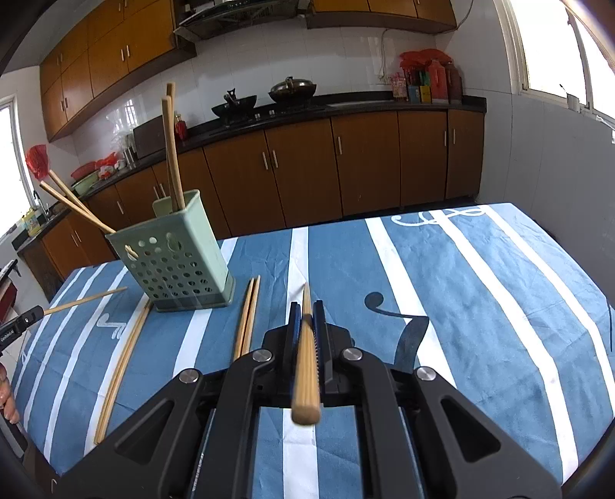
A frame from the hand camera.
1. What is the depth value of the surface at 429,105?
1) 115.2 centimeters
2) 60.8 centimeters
1)
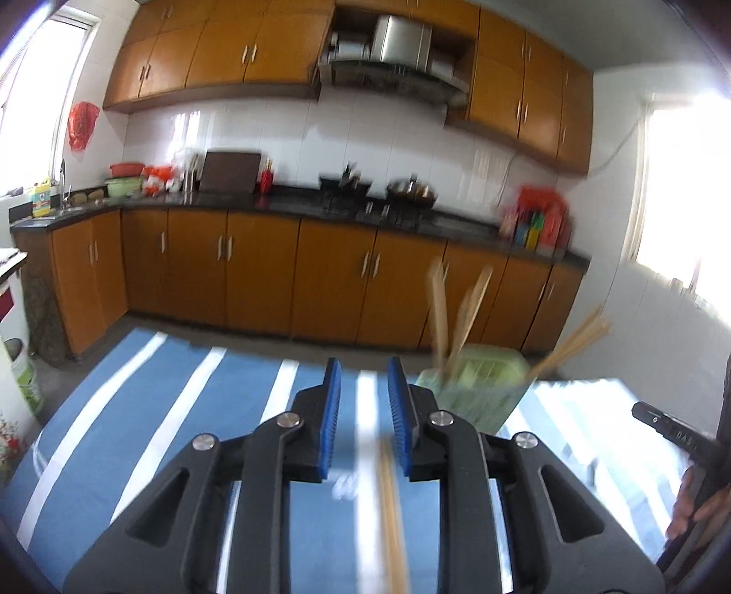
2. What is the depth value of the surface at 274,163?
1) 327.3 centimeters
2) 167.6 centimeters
2)
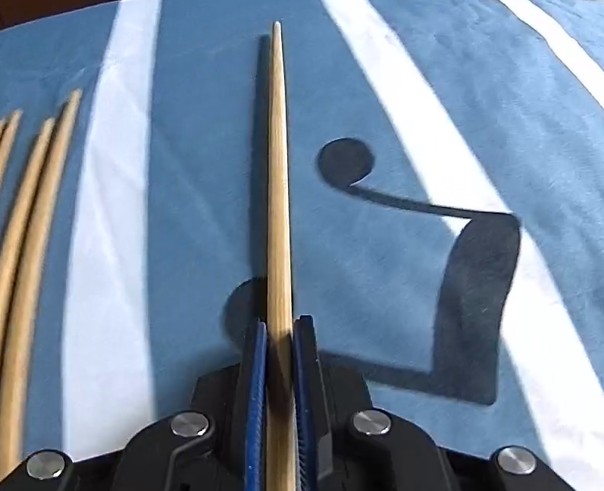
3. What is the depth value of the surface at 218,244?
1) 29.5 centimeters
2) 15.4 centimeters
2)
